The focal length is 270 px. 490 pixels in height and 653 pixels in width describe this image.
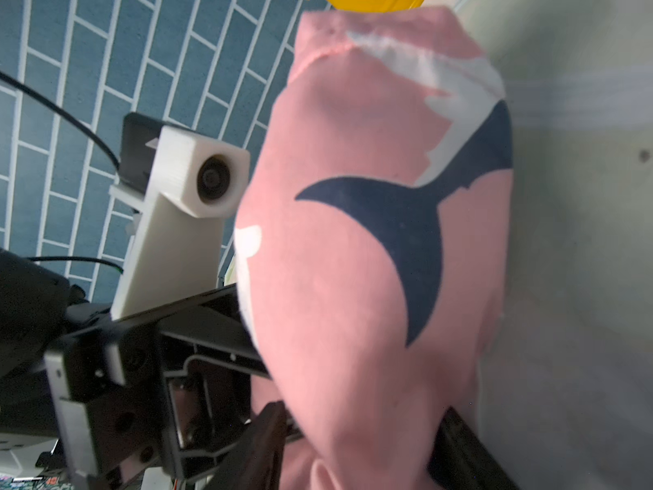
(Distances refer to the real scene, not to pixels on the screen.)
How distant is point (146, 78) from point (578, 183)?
1.790 ft

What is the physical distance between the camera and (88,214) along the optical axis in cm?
50.7

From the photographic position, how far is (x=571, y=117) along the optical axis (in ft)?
0.284

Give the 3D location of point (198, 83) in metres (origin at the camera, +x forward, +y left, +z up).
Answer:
(0.460, 0.201, 0.239)

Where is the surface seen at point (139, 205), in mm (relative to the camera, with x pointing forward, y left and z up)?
(134, 86, 17)

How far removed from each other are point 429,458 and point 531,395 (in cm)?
3.4

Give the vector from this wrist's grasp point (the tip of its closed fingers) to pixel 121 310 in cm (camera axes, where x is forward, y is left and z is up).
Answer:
(2.9, 9.4, 2.7)

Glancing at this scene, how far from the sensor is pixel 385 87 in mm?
66

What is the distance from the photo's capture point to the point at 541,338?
0.253 ft

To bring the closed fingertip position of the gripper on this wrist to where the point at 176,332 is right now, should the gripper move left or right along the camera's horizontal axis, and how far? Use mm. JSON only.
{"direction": "left", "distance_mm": 66}

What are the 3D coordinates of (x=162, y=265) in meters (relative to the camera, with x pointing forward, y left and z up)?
(0.127, 0.072, -0.009)

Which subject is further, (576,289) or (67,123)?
(67,123)

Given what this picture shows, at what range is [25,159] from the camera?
450 mm

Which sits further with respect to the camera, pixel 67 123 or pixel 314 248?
pixel 67 123

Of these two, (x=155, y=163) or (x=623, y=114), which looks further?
(x=155, y=163)

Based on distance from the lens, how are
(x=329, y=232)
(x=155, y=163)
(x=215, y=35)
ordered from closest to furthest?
1. (x=329, y=232)
2. (x=155, y=163)
3. (x=215, y=35)

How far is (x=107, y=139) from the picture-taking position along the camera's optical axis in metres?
0.460

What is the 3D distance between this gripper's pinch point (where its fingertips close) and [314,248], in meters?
0.061

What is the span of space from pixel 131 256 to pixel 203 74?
17.09 inches

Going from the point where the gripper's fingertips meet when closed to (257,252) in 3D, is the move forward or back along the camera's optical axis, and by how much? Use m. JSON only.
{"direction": "back", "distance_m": 0.025}

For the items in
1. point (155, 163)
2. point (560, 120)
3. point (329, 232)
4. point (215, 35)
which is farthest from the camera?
point (215, 35)

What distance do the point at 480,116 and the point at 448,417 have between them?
75 mm

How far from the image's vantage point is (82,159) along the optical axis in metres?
0.466

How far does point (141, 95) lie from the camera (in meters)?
0.450

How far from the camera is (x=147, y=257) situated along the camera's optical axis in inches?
4.83

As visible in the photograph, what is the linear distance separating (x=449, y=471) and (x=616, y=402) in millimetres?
43

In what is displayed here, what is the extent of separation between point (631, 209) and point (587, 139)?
0.084ft
